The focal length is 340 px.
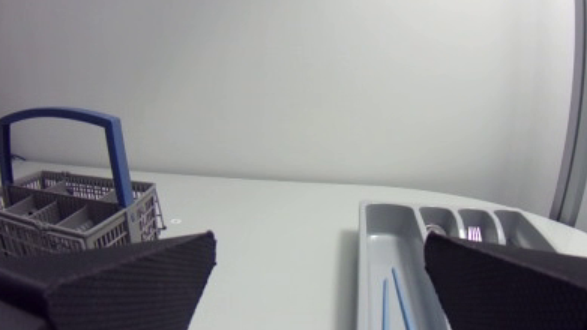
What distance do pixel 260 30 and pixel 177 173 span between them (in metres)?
0.409

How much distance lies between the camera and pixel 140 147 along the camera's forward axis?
0.834 m

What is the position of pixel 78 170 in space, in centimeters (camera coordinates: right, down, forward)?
(-58.7, 1.9, 80.0)

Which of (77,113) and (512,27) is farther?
(512,27)

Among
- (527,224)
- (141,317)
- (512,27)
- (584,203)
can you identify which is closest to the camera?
(141,317)

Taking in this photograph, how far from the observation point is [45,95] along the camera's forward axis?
814 mm

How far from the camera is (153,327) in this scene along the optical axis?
7.4 cm

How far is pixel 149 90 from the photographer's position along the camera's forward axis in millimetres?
792

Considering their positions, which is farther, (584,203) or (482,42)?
(584,203)

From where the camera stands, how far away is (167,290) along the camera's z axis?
0.081 meters

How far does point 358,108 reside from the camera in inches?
30.38

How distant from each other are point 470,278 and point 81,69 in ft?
3.265

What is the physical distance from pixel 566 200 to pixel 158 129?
3.184ft

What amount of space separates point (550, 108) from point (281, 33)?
738mm

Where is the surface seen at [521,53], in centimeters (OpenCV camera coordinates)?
(57.9, -28.6, 69.8)

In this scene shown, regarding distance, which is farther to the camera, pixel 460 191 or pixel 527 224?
pixel 460 191

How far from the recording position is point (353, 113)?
77.5 centimetres

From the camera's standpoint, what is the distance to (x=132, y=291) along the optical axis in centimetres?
6.7

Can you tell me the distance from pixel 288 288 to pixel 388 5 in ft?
2.101

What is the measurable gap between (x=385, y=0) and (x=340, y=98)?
255 millimetres

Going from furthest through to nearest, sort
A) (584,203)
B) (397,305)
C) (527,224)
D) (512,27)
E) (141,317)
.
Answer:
(584,203) > (512,27) > (527,224) > (397,305) > (141,317)

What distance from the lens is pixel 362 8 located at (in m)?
0.708

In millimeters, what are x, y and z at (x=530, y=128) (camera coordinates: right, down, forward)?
(627, -94, 746)
